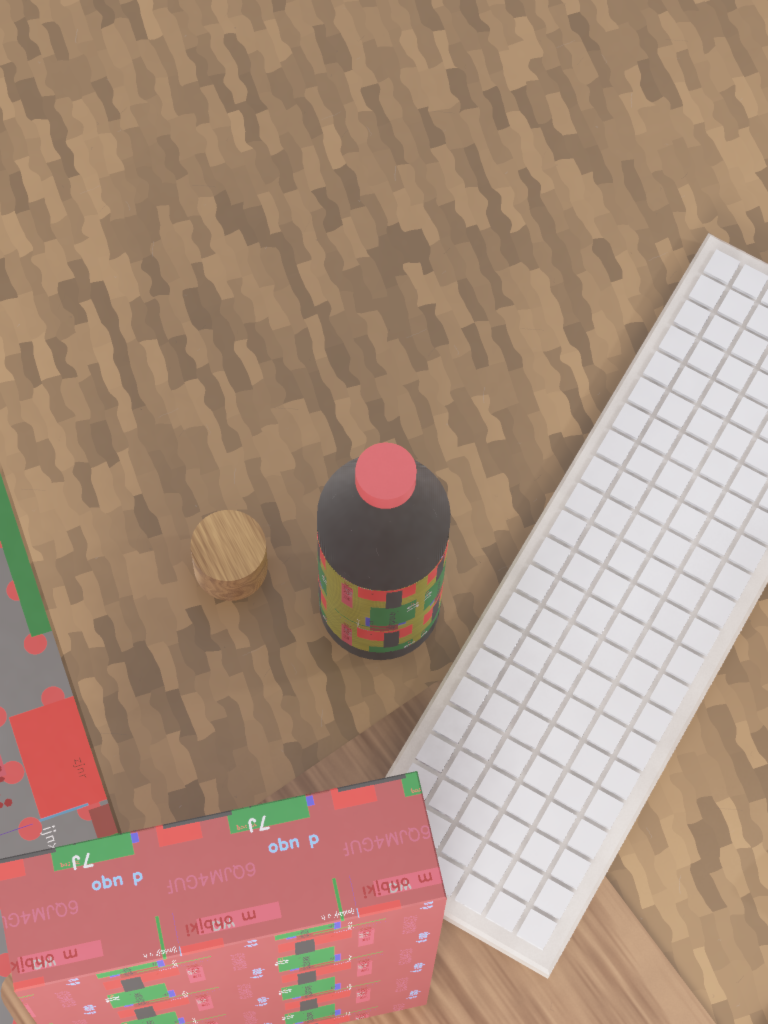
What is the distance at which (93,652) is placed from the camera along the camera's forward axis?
1.436 m

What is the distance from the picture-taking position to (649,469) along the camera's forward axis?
1459 millimetres

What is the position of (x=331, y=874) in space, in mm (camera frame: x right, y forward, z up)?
(-23, 1109, -157)

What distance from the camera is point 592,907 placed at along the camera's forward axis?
138.8 centimetres

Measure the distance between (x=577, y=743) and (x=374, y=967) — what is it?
0.227 metres

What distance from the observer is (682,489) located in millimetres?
1455

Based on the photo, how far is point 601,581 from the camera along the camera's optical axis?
143.5 cm

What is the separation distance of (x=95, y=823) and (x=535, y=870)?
0.749 m

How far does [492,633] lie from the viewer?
4.670ft

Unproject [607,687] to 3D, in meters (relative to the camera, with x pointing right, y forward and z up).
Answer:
(0.124, 1.414, -0.097)

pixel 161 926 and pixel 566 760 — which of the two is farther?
pixel 566 760

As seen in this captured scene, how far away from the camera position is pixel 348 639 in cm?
141.6

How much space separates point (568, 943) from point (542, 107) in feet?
1.683

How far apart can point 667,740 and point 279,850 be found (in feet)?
1.174

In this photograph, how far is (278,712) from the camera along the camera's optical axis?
1.425m

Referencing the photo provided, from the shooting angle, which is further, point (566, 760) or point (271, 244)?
point (271, 244)

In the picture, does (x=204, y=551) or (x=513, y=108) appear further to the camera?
(x=513, y=108)

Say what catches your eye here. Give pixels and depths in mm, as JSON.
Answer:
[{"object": "keyboard", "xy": [606, 624], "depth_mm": 1427}, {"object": "bottle", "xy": [382, 553], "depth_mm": 1291}]
